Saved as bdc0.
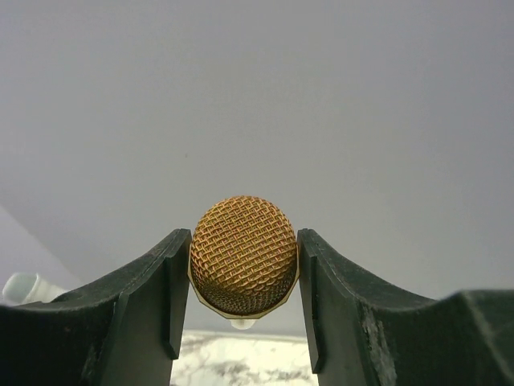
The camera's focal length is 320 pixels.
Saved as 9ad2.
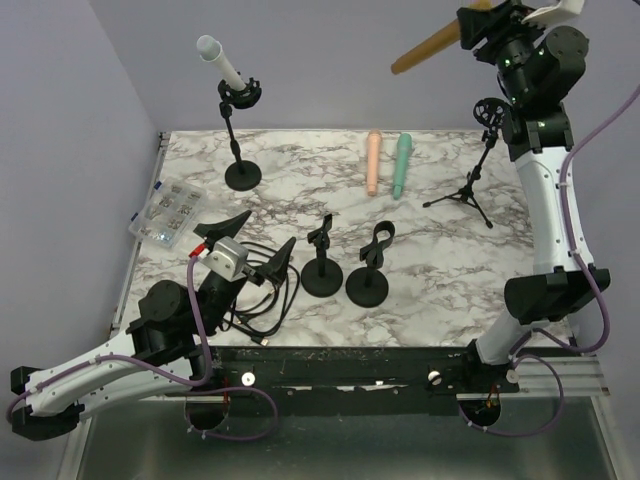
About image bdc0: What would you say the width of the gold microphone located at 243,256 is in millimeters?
Probably around 52 millimeters.

